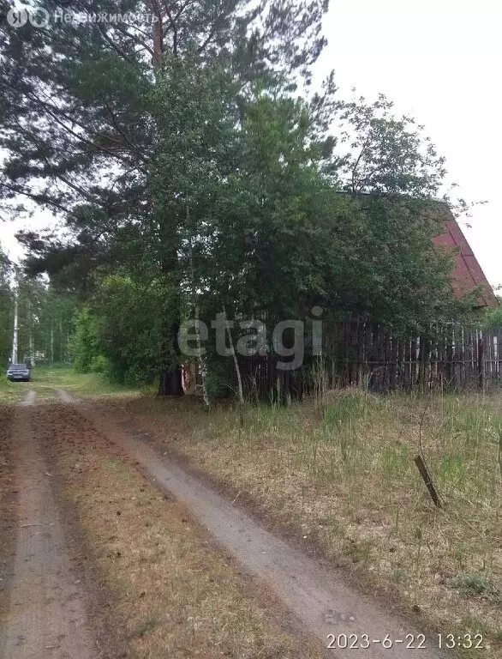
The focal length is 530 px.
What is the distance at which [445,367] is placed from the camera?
12961 millimetres

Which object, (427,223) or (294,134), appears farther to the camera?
(427,223)

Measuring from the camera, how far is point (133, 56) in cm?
1373

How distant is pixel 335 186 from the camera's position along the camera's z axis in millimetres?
11445

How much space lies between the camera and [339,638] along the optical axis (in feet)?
10.8

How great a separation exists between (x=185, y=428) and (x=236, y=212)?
4.49m

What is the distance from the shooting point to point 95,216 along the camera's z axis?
13086 millimetres

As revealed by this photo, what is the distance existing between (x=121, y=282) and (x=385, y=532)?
11.5m

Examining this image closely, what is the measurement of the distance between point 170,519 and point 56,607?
73.8 inches

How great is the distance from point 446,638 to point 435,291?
9815 millimetres

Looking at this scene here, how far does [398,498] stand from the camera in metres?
5.45

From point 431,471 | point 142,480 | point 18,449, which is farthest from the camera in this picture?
point 18,449

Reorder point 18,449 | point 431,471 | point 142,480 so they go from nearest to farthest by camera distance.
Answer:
point 431,471 < point 142,480 < point 18,449

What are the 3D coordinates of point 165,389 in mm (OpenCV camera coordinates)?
(-2765, 1959, 17062)

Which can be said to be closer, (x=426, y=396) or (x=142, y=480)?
(x=142, y=480)

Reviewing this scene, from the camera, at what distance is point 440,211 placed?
12570 mm

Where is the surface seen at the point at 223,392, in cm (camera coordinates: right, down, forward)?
(-69, 157, 1308)

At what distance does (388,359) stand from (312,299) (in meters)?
2.25

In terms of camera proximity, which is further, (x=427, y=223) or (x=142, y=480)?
(x=427, y=223)

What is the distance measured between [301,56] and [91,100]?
5.62 m

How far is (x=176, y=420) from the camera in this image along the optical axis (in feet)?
39.3

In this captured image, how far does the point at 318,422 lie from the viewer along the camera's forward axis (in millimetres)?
8812

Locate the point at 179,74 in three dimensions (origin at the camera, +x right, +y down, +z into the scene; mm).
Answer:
(-1478, -5265, 10867)
